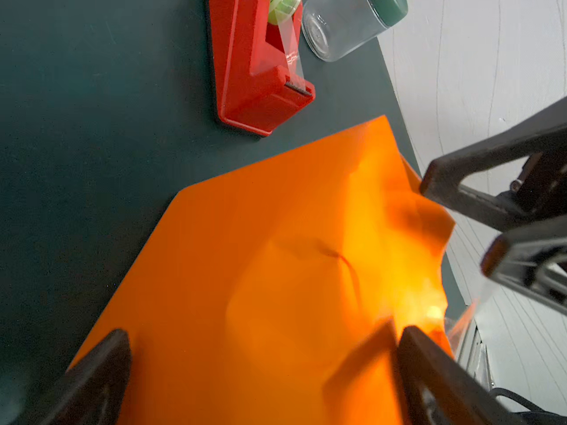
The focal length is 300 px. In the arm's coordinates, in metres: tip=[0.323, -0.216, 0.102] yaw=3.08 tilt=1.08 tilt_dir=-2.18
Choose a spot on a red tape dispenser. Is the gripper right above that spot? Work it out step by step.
Red tape dispenser: pixel (255, 61)
Spot straight below the gripper: (260, 351)
Gap right in the picture ≈ 0.045 m
Gap up in the picture ≈ 0.172 m
Picture right, in the arm's axes = (cos(yaw), sin(yaw)) = (cos(3.08), sin(3.08)) = (-0.998, 0.062)
Picture up, in the arm's axes = (-sin(yaw), cos(yaw)) = (-0.062, -0.998)
Move = gap right · picture right + gap up · picture up = 0.045 · (-0.998, 0.062) + 0.172 · (-0.062, -0.998) = (-0.056, -0.169) m
Goal = tip + move = (0.323, -0.216) + (-0.056, -0.169) = (0.267, -0.385) m
Distance to move = √((-0.056)² + (-0.169)²) = 0.178 m
Lined up (within 0.02 m)? 0.178 ≥ 0.02, so no
